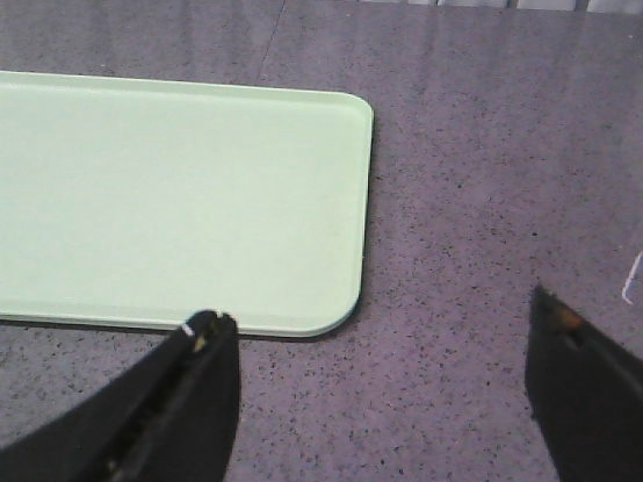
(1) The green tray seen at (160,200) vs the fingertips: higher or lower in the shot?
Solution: higher
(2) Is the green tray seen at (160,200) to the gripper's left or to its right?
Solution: left
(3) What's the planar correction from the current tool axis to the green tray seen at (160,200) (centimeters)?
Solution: left by 15.6; down by 8.3
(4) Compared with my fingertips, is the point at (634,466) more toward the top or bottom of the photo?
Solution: bottom
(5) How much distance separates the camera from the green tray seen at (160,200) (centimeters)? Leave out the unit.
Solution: 41.7
